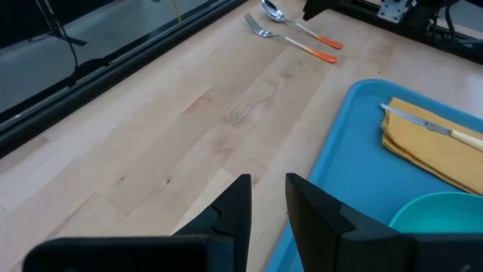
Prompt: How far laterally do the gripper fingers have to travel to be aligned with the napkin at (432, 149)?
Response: right: 25.7 cm

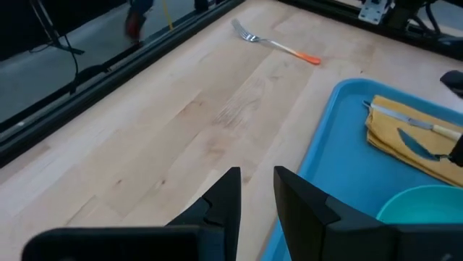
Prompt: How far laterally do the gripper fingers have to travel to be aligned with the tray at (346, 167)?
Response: right: 14.4 cm

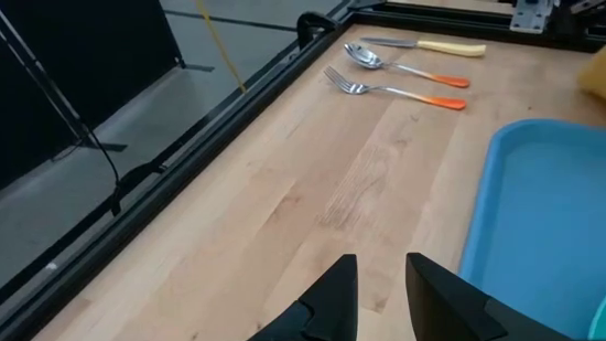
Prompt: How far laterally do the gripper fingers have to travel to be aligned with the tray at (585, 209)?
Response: right: 22.7 cm

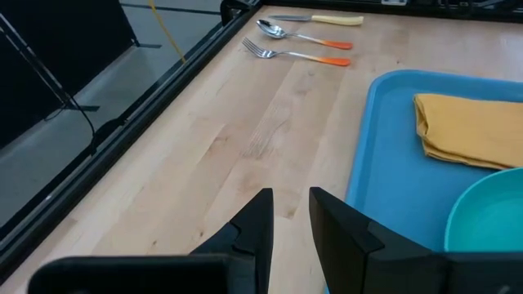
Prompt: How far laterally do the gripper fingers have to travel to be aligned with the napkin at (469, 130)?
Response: right: 25.2 cm

